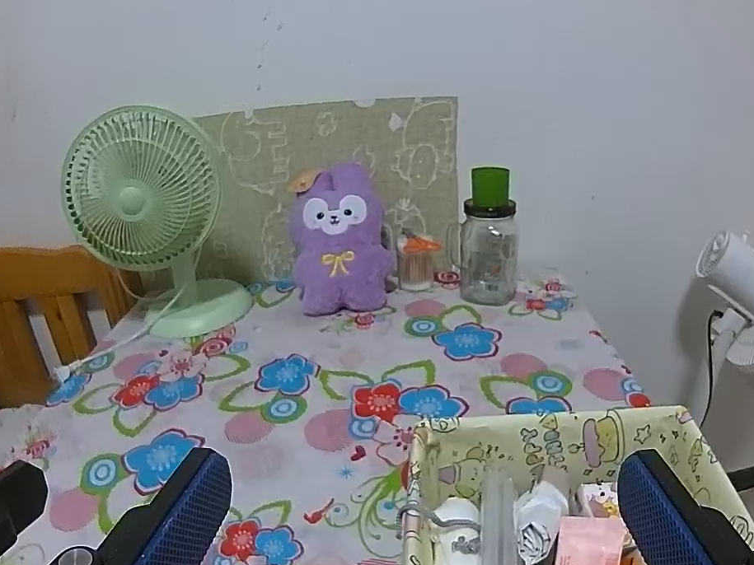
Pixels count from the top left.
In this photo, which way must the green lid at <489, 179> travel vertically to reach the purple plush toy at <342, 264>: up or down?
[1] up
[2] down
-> [2]
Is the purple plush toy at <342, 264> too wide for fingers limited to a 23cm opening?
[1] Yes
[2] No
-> [2]
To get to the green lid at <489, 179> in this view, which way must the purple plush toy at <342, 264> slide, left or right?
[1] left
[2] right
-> [2]
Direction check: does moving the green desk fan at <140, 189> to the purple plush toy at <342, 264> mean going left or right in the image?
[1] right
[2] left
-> [1]
